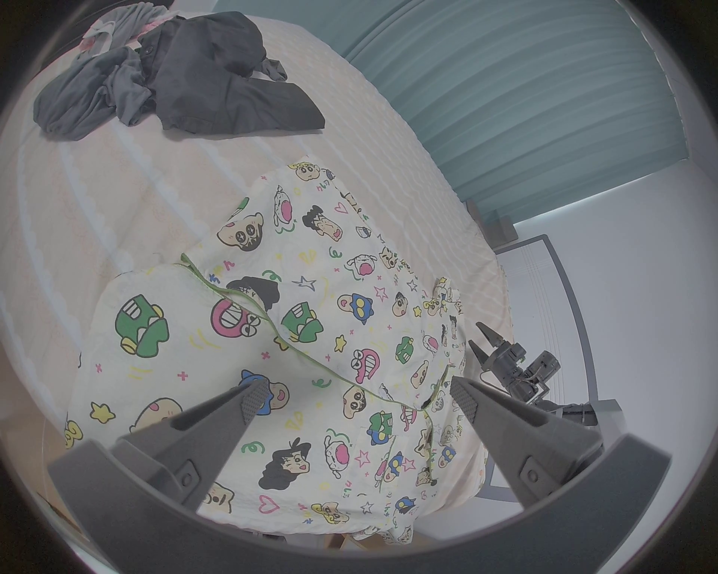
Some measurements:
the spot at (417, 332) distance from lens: 0.340 metres
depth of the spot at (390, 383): 0.266 metres
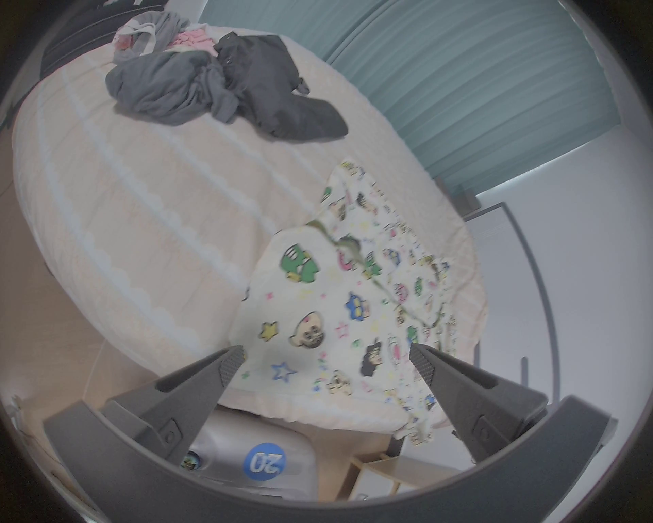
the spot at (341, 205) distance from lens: 0.287 metres
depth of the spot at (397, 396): 0.263 metres
